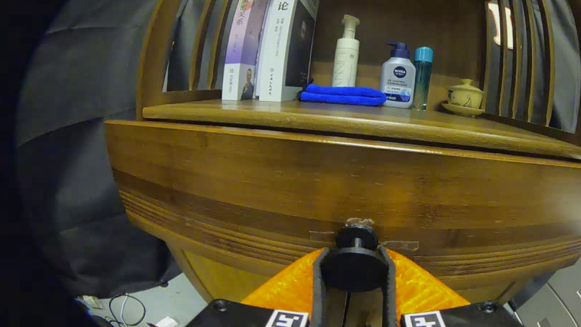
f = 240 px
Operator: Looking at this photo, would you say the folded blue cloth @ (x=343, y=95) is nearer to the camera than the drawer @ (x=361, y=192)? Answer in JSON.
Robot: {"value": false}
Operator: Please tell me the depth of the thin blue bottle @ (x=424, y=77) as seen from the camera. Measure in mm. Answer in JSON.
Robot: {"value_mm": 362}
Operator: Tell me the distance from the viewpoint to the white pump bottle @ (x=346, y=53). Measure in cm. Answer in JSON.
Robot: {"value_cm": 37.6}
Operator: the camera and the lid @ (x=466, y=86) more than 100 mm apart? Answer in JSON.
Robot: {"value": true}
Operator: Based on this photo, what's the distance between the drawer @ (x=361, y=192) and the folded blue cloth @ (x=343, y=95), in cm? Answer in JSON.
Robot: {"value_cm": 25.8}
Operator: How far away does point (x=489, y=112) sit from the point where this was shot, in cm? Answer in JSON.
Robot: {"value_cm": 36.2}
